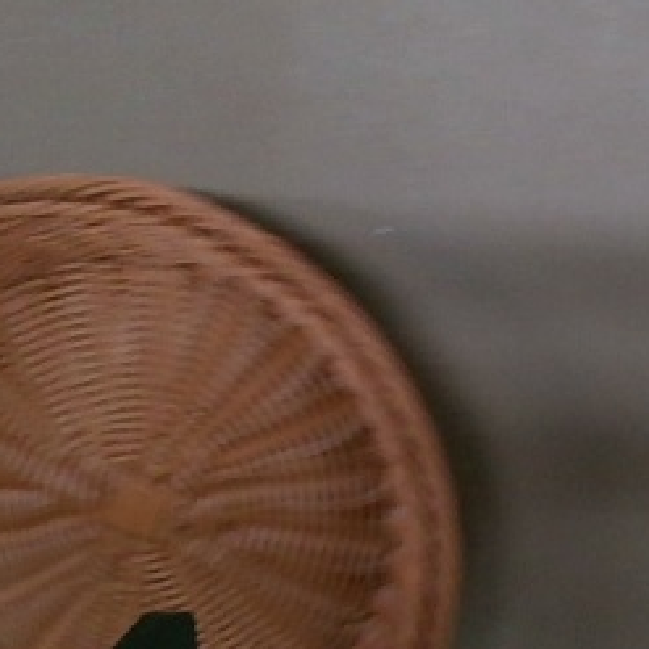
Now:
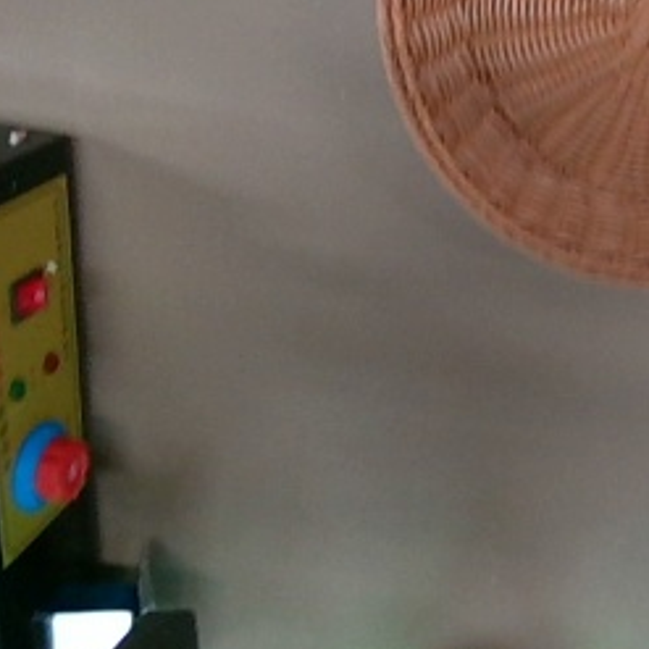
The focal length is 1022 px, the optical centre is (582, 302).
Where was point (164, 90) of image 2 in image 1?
out of view
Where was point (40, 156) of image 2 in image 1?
out of view
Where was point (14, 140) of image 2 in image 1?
out of view
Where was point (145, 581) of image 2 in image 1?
out of view
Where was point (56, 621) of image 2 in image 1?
out of view
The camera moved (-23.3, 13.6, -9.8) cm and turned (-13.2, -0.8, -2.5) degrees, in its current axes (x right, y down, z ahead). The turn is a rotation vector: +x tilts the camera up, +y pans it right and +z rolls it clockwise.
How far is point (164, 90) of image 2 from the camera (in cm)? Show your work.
In image 1: out of view, so can't triangulate
Depth ≈ 61.8 cm
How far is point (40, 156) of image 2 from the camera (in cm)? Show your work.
In image 1: out of view, so can't triangulate
Depth ≈ 60.2 cm
